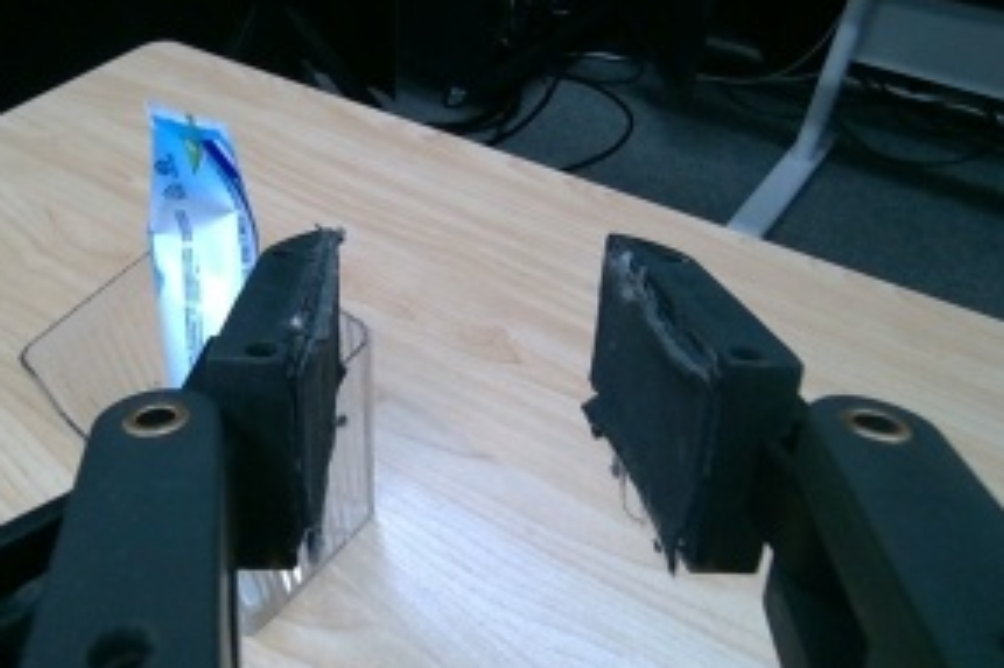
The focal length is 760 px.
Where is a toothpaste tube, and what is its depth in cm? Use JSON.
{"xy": [201, 222], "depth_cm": 29.4}
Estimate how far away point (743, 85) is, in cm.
187.4
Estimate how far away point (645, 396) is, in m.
0.09
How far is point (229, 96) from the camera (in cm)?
64.7
